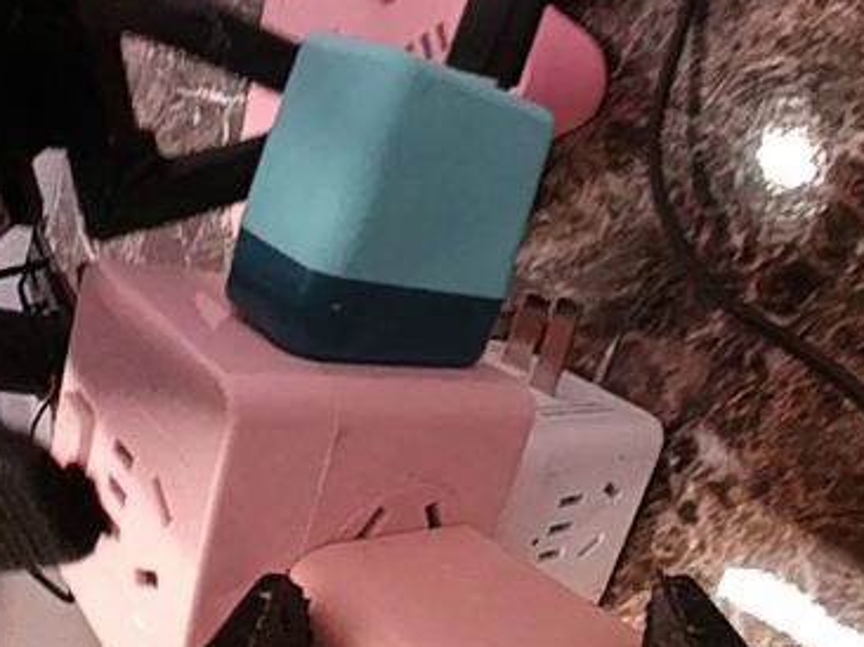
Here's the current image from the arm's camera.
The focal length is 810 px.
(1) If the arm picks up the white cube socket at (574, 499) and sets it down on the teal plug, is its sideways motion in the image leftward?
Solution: yes
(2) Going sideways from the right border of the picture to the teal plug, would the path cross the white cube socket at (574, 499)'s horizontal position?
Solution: yes
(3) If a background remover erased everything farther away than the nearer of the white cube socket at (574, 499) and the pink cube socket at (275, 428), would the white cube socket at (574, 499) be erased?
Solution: yes
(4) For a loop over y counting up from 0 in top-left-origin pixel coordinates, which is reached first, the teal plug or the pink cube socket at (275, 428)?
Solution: the teal plug
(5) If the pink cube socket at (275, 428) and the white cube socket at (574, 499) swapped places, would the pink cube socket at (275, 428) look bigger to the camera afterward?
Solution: no
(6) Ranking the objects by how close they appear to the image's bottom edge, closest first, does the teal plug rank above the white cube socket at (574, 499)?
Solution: no
